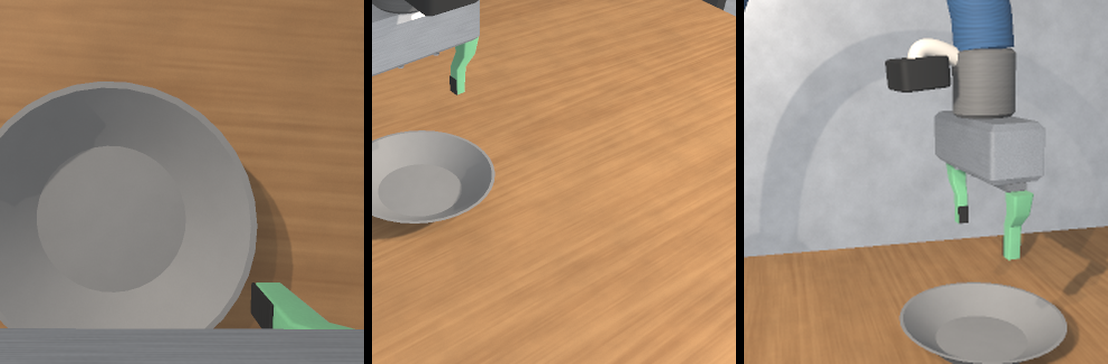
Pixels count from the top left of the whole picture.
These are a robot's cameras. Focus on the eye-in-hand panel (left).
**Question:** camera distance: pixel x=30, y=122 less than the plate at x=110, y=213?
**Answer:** yep

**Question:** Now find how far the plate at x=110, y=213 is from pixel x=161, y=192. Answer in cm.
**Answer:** 2.9 centimetres

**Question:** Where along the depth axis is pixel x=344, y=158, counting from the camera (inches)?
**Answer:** 9.0 inches

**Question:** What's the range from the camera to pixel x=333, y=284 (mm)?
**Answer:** 238 millimetres

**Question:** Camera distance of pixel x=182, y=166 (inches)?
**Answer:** 8.3 inches

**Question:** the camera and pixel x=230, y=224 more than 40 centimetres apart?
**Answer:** nope

